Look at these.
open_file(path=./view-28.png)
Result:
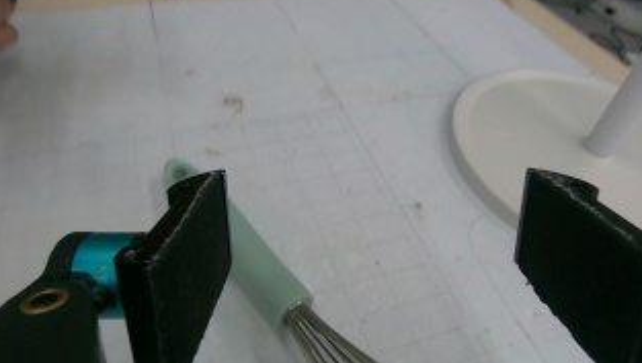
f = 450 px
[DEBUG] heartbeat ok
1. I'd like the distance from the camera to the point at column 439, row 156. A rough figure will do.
31 centimetres
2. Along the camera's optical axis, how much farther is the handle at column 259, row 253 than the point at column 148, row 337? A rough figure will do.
16 centimetres
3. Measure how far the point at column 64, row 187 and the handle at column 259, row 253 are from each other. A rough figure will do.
13 centimetres
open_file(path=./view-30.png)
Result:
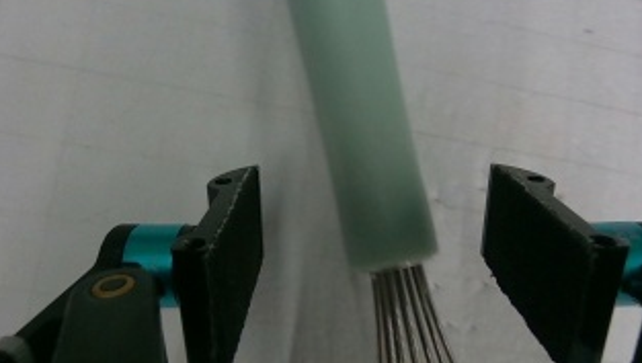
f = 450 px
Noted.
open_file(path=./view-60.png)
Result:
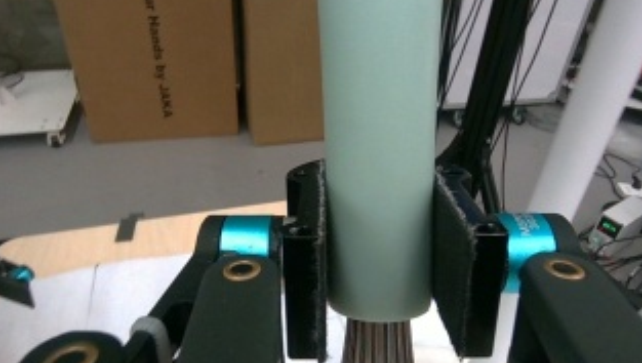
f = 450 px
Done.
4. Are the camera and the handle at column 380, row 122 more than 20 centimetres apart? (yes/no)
No
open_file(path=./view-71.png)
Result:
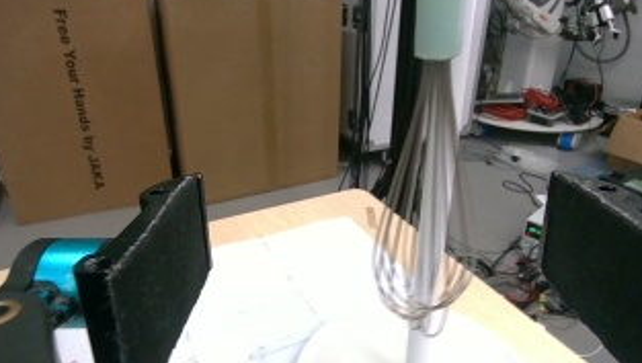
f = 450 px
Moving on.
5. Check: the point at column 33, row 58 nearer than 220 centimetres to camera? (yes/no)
Yes
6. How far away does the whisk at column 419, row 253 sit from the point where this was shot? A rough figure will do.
31 centimetres
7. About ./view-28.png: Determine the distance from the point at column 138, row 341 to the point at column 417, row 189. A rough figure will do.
24 centimetres
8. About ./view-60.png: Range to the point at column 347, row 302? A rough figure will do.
10 centimetres
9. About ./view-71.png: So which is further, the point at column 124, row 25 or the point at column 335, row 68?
The point at column 335, row 68
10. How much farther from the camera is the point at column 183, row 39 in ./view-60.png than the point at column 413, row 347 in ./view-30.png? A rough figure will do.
169 centimetres
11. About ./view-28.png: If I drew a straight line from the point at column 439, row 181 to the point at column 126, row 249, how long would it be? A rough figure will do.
25 centimetres
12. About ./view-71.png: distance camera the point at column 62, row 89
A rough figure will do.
173 centimetres
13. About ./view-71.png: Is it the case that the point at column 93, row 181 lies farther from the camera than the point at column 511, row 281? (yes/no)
Yes
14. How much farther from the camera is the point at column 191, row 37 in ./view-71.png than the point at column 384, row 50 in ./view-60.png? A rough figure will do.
168 centimetres
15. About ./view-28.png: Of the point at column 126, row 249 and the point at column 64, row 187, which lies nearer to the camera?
The point at column 126, row 249
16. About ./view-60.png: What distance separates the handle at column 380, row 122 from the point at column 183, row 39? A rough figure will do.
190 centimetres
